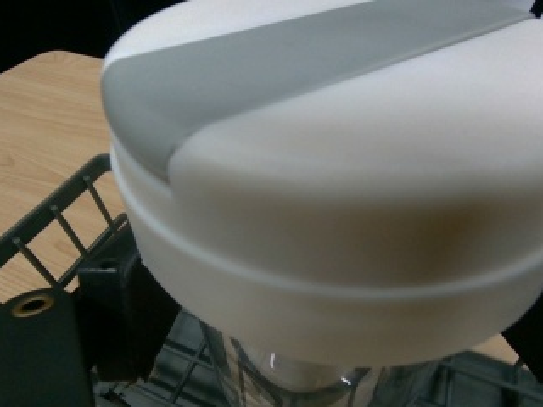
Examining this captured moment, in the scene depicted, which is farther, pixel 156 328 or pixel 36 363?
pixel 156 328

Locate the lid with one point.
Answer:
(370, 153)

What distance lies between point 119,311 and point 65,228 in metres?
0.119

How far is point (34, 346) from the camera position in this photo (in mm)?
55

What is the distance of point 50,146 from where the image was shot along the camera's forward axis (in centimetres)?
35.9

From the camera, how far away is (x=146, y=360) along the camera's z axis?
0.250 ft

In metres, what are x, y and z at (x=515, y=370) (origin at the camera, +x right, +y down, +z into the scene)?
(0.133, 0.091, 0.193)

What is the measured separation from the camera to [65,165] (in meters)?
0.339

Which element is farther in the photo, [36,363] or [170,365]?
[170,365]

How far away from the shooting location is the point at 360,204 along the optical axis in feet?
0.127

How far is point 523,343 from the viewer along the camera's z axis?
0.247 ft

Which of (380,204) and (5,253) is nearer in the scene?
(380,204)

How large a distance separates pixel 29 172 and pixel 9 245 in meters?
0.220

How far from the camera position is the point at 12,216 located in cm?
29.7

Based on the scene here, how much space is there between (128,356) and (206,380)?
0.146 metres

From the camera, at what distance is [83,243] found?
277 mm

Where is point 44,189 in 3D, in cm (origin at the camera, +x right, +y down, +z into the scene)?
(-19.0, -1.2, 31.7)

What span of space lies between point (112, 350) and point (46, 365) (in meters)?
0.021
